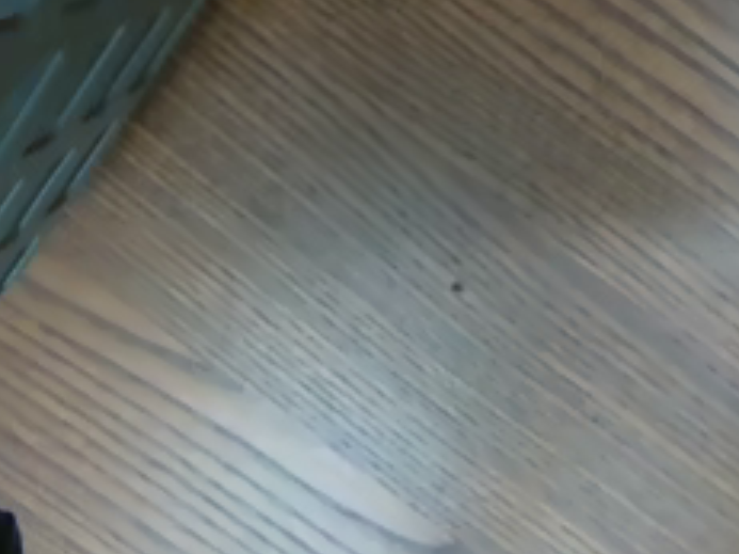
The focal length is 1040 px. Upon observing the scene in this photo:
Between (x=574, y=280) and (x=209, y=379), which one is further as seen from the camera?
(x=209, y=379)

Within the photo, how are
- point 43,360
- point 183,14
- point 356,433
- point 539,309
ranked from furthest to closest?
point 43,360
point 356,433
point 539,309
point 183,14

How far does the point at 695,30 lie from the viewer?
0.25 m

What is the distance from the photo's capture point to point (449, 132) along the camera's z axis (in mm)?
273

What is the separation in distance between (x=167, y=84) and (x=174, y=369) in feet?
0.28

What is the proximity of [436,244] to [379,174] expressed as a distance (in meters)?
0.03

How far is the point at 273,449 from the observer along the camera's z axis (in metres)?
0.32

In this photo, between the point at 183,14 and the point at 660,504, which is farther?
the point at 660,504

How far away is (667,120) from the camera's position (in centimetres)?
25.6

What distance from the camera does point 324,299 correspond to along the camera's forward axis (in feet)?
0.98

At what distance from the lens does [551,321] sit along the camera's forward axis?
0.926 ft

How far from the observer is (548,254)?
0.907 ft

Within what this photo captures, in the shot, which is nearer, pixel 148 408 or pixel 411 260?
pixel 411 260

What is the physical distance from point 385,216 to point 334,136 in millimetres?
26

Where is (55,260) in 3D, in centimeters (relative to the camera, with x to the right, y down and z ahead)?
(-9.0, -0.5, 31.7)

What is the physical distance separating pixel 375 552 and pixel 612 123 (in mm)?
148

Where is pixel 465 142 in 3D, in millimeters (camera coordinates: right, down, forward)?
(26, -36, 273)

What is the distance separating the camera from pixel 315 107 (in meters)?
0.28

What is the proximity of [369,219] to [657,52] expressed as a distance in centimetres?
8.9

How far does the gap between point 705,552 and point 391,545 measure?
9.2cm

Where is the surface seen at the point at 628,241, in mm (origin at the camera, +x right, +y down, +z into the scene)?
(69, -9, 270)

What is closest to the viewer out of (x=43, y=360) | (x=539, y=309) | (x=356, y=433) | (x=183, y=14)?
(x=183, y=14)

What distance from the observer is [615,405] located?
0.28 meters
